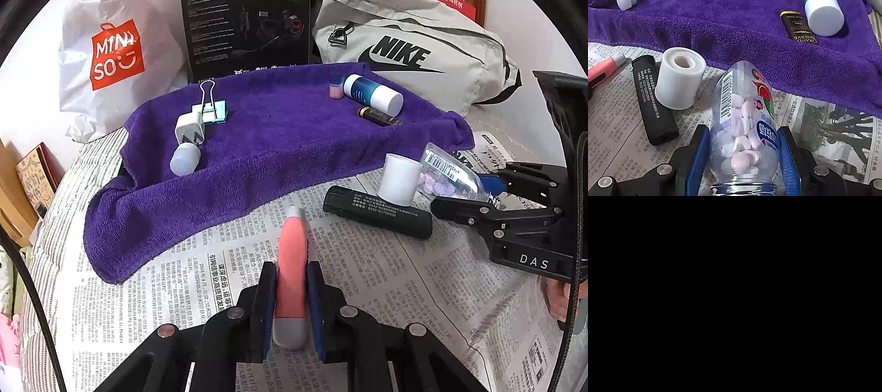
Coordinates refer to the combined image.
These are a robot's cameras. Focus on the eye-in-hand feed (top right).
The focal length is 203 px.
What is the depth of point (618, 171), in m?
0.102
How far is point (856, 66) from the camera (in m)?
0.116
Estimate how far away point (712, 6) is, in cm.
21.2
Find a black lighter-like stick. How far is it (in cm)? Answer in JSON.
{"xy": [653, 100], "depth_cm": 12.7}
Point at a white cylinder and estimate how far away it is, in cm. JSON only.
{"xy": [679, 82], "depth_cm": 11.6}
